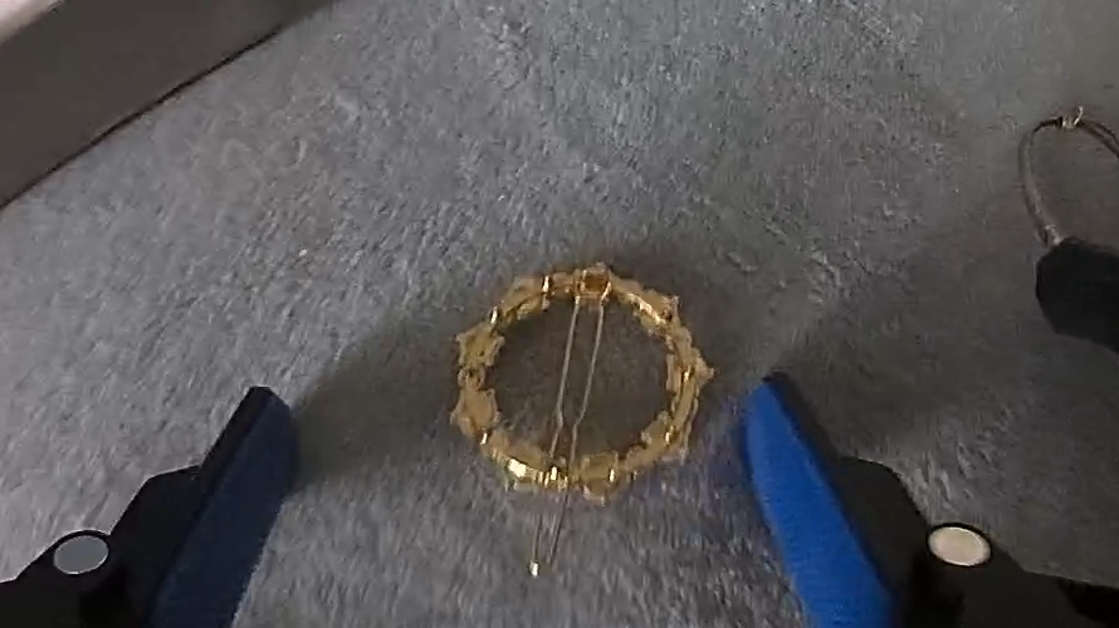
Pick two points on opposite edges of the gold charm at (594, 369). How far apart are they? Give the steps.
Actual size ≈ 3.9 cm
Opposite edges: (491, 458), (676, 300)
Size in the image = √((676 - 491)² + (458 - 300)²) = 243 px
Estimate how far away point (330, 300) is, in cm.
13.2
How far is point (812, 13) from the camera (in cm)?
17.1
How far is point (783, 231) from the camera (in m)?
0.13
